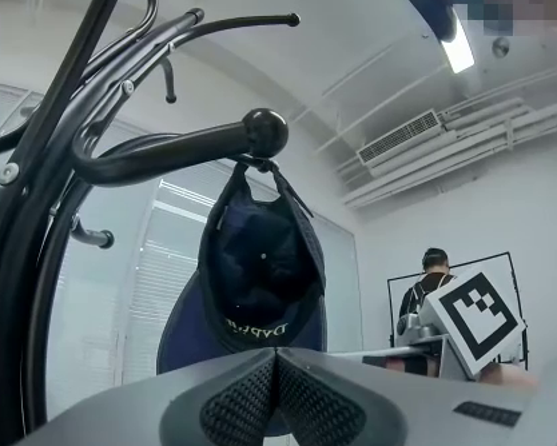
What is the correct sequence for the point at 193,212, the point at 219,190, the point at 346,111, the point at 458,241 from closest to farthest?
1. the point at 193,212
2. the point at 219,190
3. the point at 458,241
4. the point at 346,111

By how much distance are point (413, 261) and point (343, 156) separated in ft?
4.900

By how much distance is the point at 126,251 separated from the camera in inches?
31.77

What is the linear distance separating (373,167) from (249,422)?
2203mm

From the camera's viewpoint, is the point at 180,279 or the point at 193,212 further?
the point at 193,212

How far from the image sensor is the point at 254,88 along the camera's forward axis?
1843 mm

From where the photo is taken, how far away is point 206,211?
45.54 inches

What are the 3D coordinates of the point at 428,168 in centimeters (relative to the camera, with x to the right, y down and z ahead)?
(146.5, -57.1, 172.4)

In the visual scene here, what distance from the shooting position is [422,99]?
1612 millimetres

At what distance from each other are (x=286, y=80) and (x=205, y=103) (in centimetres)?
74.6

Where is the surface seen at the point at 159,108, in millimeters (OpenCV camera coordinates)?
(-781, -782, 1168)

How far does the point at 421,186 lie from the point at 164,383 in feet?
8.733

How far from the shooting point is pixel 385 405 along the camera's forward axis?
0.145 feet

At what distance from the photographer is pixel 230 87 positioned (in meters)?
1.681

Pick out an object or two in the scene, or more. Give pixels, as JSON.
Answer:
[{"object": "cap", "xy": [259, 269]}]

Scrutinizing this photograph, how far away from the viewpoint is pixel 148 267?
33.44 inches

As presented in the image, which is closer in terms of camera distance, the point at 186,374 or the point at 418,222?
the point at 186,374

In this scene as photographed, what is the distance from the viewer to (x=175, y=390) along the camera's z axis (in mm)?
52
